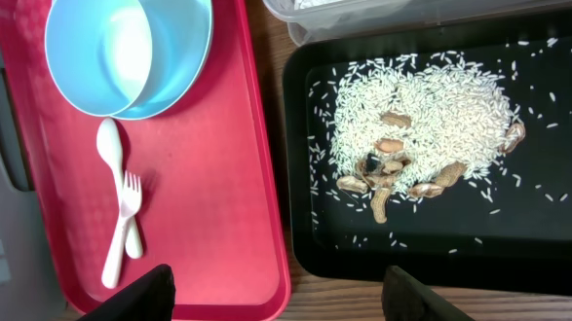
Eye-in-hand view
Question: How far does the spot at (316, 94) lie from the point of view of this shot? (in m)
Answer: 0.277 metres, roughly.

Question: What's the spatial distance between the spot at (571, 67) and the spot at (40, 229)? (in m)
Answer: The distance is about 0.552 metres.

Question: What's the depth of the spot at (409, 281) in this frame? (in m)
Answer: That's 0.080 metres.

Question: What's the depth to the spot at (40, 229)? (in m)
Answer: Somewhere near 0.382 metres.

Question: i need the depth for the spot at (498, 168)
(in m)
Answer: Looks like 0.247 metres.

